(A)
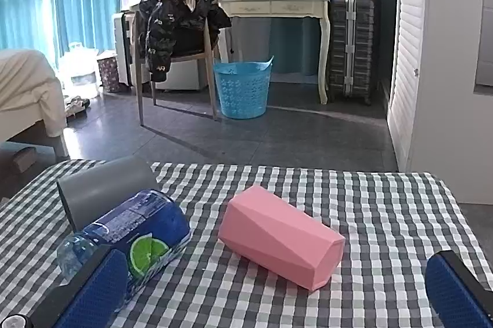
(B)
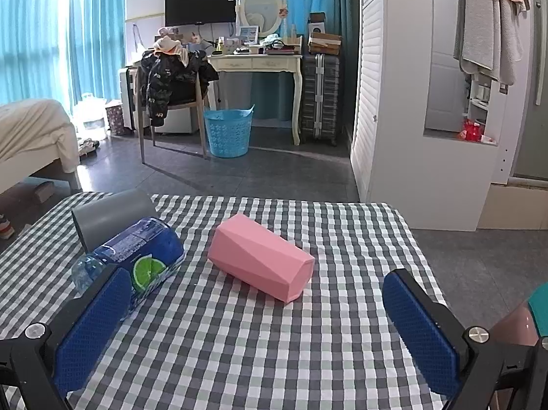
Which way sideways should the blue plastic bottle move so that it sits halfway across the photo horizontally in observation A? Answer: right
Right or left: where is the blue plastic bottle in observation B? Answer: left
